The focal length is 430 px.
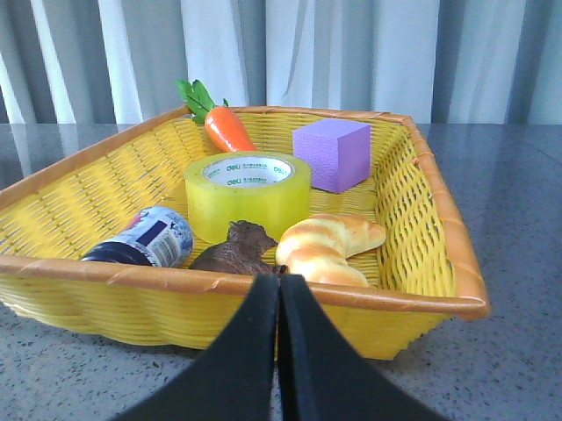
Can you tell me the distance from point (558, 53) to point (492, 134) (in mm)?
169

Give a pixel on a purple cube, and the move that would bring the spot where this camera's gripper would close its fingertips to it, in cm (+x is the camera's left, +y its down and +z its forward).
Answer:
(333,153), offset (-5.2, -7.8, 31.3)

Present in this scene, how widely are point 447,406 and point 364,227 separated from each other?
0.136 meters

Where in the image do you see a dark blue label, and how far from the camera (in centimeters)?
[148,239], 27.9 centimeters

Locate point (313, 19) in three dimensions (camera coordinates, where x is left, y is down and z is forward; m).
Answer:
(-0.055, -0.277, 0.667)

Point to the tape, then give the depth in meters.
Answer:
(248, 196), 0.326 meters

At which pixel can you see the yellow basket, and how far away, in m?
(115, 303), 0.223 m

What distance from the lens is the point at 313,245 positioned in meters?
0.289

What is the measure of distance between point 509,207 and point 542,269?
113mm

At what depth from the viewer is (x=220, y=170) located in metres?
0.402

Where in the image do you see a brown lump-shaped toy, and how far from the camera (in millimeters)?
[233,250], 289 millimeters

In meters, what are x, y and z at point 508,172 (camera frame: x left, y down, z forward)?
(-0.277, -0.033, 0.524)

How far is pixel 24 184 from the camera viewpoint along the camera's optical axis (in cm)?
30.0

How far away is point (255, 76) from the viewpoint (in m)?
0.734

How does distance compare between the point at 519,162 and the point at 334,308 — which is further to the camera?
the point at 519,162

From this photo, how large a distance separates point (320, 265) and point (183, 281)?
0.098 metres

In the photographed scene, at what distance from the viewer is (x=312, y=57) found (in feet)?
2.278

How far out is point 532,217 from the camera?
16.32 inches

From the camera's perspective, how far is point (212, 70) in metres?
0.719

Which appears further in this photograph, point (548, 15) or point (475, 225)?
point (548, 15)

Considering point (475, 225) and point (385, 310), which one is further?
point (475, 225)

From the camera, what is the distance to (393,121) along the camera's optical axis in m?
0.508

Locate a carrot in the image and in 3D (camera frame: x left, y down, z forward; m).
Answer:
(224, 123), at (0.063, -0.090, 0.504)
